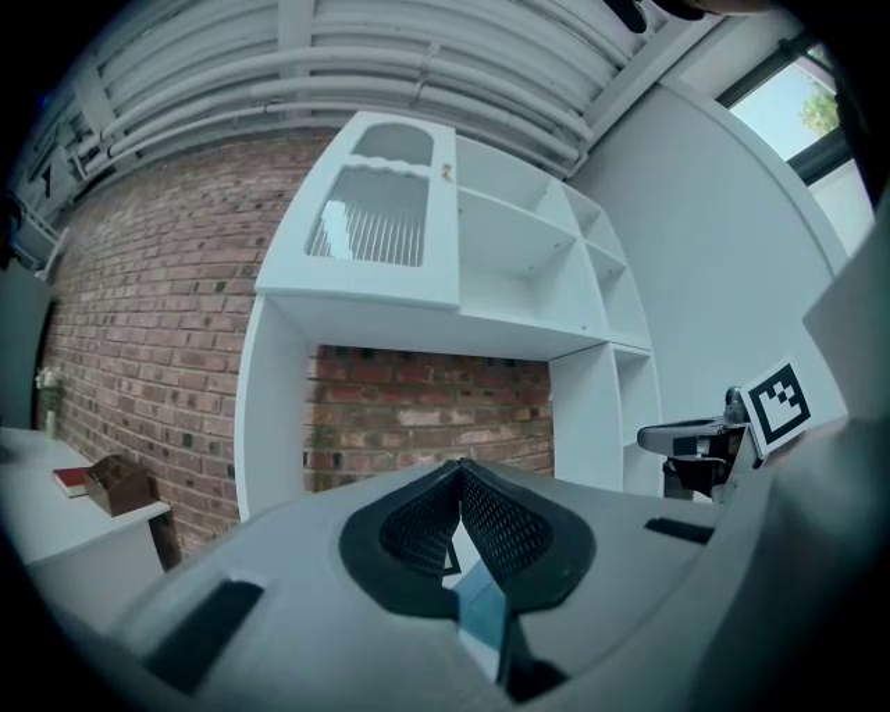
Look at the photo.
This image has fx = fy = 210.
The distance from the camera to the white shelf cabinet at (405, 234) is 31cm.
